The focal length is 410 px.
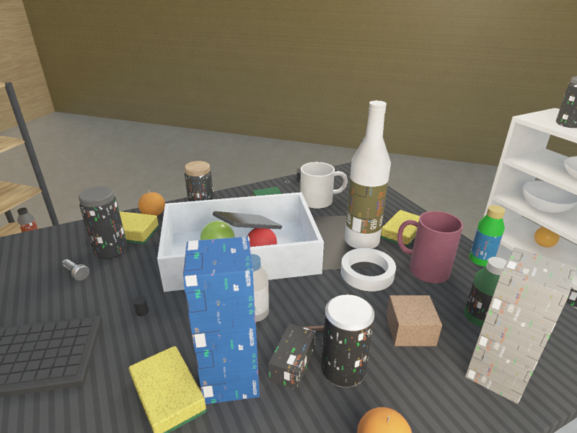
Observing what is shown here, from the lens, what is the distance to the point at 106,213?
797 millimetres

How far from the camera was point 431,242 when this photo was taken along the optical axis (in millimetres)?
750

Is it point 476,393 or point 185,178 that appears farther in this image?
point 185,178

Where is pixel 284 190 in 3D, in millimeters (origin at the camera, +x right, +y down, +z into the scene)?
(-11, -68, 1108)

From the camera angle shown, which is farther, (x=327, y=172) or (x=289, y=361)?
(x=327, y=172)

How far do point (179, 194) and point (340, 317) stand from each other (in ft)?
7.247

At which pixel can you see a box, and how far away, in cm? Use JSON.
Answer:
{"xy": [222, 317], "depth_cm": 49.2}

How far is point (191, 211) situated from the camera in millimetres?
907

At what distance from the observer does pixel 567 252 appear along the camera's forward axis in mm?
1551

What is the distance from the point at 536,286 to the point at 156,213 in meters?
0.776

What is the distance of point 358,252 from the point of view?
0.833 m

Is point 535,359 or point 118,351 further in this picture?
point 118,351

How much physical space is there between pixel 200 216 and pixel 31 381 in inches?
17.29

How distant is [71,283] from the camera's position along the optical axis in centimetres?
78.4

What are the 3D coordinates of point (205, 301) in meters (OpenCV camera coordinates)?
(-0.096, 0.097, 0.476)

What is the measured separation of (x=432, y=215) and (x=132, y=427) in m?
0.612

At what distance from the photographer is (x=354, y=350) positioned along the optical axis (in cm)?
55.1

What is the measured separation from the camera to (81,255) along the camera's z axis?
0.861 metres

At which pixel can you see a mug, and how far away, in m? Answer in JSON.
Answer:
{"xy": [319, 185], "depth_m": 0.998}
